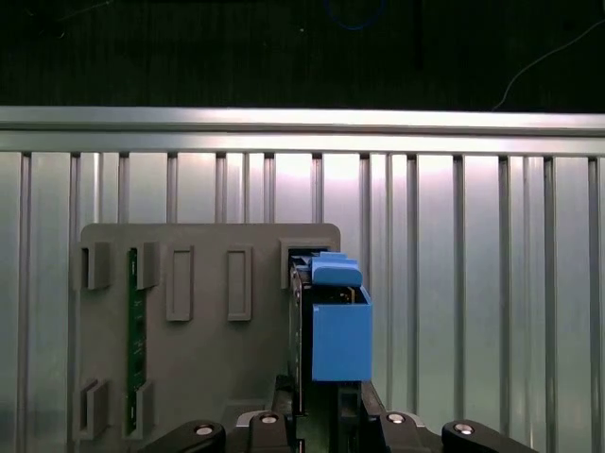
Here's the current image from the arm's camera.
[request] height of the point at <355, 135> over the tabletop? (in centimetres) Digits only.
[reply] 0.0
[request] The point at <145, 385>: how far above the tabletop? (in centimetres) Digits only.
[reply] 1.9
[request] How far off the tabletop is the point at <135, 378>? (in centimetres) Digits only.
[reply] 2.4
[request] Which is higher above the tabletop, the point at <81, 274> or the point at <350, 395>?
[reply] point at <350, 395>
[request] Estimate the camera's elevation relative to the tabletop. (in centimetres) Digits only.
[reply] 30.9
